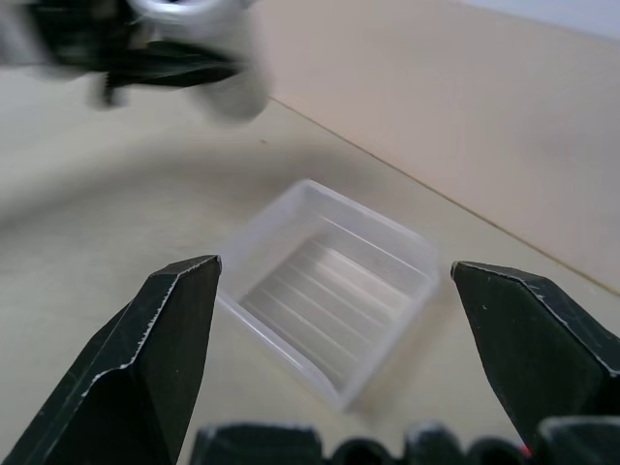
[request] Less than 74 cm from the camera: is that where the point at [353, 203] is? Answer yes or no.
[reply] yes
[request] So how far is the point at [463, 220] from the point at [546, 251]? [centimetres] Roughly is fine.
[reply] 6
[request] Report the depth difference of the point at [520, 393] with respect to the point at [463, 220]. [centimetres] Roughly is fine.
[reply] -23
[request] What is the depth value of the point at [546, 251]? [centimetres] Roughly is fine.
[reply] 28
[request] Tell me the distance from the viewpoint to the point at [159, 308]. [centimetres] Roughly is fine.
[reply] 7
